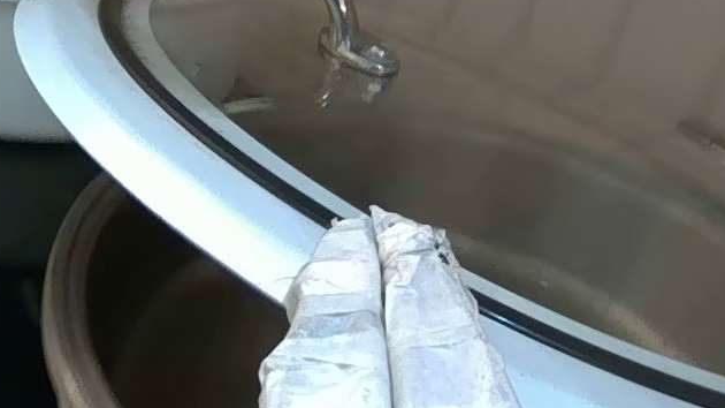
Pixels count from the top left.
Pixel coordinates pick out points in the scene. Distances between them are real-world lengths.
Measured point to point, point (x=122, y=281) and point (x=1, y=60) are 286 mm apart.
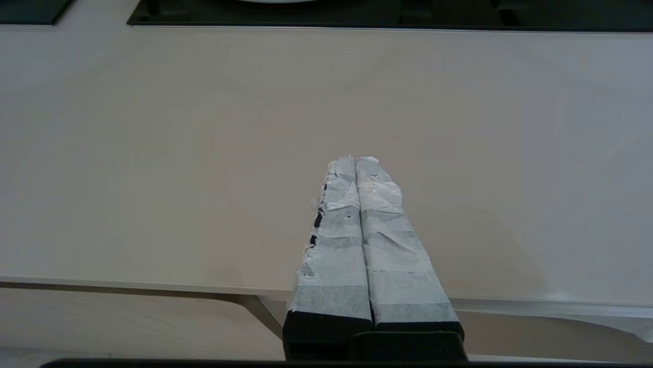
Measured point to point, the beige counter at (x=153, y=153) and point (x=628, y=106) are 417 mm apart.
